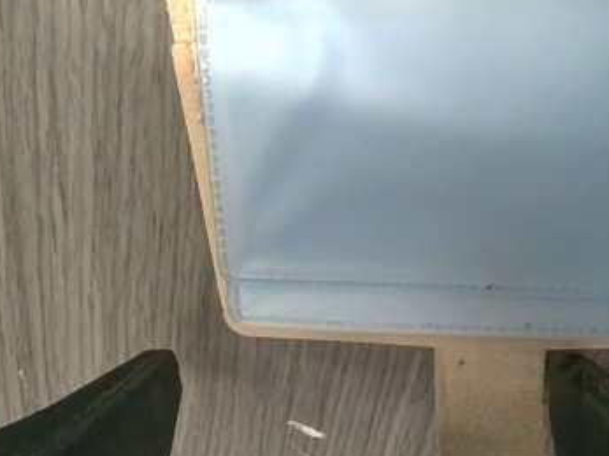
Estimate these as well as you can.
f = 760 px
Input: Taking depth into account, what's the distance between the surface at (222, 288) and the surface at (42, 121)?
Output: 4.4 centimeters
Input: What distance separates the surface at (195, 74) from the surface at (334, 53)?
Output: 2.3 centimeters
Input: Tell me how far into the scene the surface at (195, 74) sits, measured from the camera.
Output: 12.4 centimeters
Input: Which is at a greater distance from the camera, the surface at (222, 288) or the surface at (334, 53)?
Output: the surface at (222, 288)
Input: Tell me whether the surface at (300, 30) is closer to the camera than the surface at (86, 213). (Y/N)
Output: Y
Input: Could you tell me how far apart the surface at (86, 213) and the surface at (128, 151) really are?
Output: 1.7 centimeters
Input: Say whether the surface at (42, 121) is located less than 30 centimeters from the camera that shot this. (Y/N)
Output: Y
